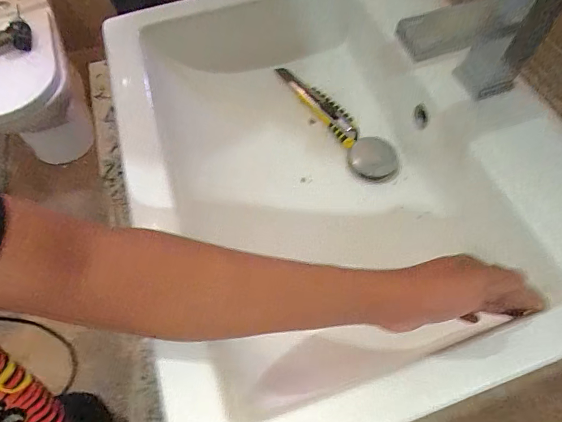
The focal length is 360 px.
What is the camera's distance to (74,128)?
1.523m

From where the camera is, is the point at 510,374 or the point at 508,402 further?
the point at 508,402

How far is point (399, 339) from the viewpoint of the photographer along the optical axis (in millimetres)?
357

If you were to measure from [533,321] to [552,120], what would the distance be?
0.762ft

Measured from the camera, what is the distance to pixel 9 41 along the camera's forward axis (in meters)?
1.375

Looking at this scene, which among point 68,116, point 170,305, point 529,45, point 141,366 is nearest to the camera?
point 170,305

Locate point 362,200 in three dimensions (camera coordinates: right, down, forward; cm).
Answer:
(10.8, -1.4, 47.2)

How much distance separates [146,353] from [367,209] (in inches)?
12.83

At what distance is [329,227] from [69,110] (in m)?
1.441

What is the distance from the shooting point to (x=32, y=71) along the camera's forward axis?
1292 millimetres

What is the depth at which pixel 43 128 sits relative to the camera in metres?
1.505

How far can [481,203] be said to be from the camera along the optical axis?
42.1cm

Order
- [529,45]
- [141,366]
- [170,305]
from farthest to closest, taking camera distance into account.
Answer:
1. [141,366]
2. [529,45]
3. [170,305]

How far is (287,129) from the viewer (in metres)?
0.540

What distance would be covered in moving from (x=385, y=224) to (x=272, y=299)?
249 mm

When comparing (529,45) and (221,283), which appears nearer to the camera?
(221,283)

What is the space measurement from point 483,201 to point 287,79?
333mm

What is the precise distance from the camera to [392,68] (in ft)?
1.967

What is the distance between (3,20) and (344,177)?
6.629 feet

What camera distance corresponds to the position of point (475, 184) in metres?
0.421

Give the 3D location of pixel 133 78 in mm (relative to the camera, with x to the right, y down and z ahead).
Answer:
(-180, -161, 436)

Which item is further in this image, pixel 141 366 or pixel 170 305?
pixel 141 366

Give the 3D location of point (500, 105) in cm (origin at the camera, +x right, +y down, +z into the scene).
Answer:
(25.5, -12.2, 41.5)
